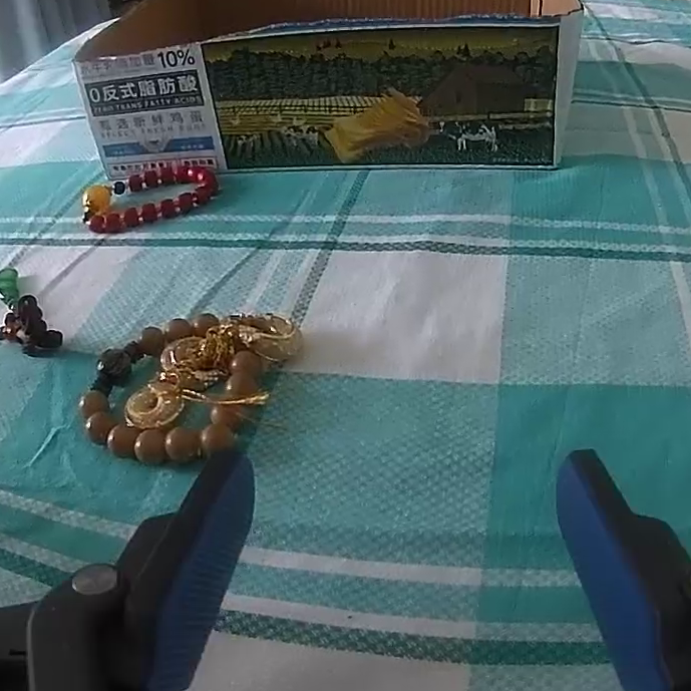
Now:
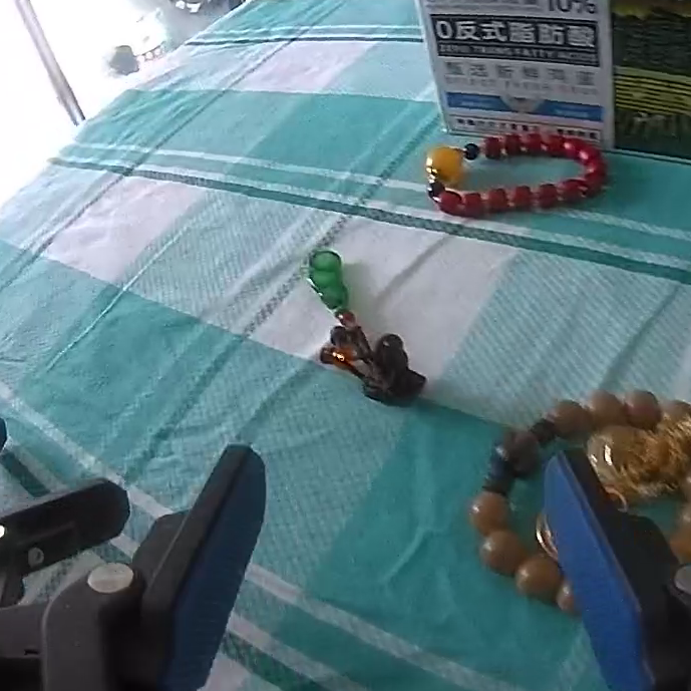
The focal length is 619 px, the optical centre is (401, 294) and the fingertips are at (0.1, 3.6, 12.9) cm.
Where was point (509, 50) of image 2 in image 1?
[140, 104]
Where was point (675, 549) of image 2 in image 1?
[216, 408]
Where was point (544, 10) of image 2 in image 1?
[159, 68]
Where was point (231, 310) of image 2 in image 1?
out of view
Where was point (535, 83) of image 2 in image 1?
[161, 127]
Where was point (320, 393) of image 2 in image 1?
out of view
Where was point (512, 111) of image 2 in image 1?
[150, 153]
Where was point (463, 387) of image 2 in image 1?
[88, 338]
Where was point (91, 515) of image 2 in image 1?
out of view
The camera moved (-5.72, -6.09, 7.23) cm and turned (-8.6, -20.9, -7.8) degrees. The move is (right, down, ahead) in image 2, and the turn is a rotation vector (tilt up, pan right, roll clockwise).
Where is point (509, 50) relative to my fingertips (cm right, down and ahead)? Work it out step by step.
Same point in image 1: (140, 104)
Lens distortion: too large to triangulate
Depth ≈ 25.1 cm
Right of the camera ≈ 4.7 cm
Down from the camera ≈ -10.6 cm
From the fingertips = (right, down, depth) - fingertips = (4.7, -10.6, 25.1) - (0.1, 3.6, 12.9) = (4.6, -14.2, 12.2) cm
Would the fingertips close on that exact spot? no
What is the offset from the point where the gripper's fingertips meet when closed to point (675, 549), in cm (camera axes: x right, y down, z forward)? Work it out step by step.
Same point in image 1: (216, 408)
Lens distortion: too large to triangulate
Depth ≈ 13.5 cm
Right of the camera ≈ 6.9 cm
Down from the camera ≈ 6.4 cm
From the fingertips = (right, down, depth) - fingertips = (6.9, 6.4, 13.5) - (0.1, 3.6, 12.9) = (6.8, 2.8, 0.6) cm
Would the fingertips close on that exact spot? no
